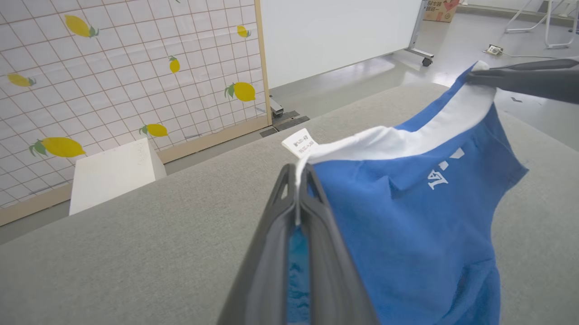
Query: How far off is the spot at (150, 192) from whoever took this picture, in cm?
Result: Estimated at 33.6 centimeters.
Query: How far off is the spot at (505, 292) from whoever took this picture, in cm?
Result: Estimated at 21.9 centimeters.
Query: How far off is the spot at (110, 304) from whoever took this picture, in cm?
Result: Estimated at 22.0 centimeters.
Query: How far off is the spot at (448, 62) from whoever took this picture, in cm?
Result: Estimated at 148.8 centimeters.
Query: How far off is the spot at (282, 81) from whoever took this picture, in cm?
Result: Estimated at 112.0 centimeters.
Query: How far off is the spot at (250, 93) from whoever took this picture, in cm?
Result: Estimated at 86.2 centimeters.
